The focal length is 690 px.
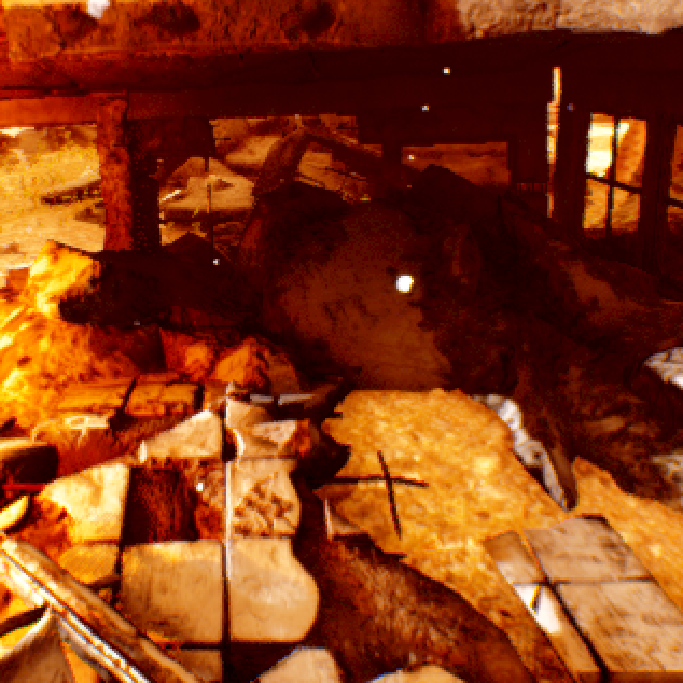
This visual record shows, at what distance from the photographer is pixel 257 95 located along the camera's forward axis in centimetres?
742

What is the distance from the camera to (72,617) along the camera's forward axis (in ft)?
10.0

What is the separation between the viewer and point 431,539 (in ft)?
14.4

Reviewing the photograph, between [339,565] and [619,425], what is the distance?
92.2 inches

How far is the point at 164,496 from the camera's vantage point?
425 centimetres

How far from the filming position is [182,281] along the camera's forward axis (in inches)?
275

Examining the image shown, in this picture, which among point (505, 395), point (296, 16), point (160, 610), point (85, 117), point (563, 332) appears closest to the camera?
point (296, 16)

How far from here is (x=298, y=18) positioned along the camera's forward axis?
3099 millimetres

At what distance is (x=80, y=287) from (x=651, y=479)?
13.6 ft

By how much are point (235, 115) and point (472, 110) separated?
9.01 ft

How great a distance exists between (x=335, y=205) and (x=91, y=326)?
3004mm

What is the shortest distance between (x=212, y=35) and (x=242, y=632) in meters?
2.91

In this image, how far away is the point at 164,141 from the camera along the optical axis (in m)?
7.52

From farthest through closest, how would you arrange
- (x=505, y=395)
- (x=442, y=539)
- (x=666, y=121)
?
(x=666, y=121) > (x=505, y=395) > (x=442, y=539)

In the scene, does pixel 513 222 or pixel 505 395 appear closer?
pixel 505 395

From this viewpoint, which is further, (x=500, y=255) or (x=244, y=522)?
(x=500, y=255)

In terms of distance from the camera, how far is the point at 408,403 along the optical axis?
562 cm

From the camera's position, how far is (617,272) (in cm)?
691

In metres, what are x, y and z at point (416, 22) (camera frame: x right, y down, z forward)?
(0.36, -1.54, 3.21)

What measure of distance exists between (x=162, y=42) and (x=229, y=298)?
3936 millimetres

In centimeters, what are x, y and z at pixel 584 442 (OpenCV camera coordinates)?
(159, 61, 525)

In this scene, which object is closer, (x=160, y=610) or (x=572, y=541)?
(x=160, y=610)

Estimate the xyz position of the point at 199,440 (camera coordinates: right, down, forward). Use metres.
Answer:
(-0.93, 0.60, 4.49)
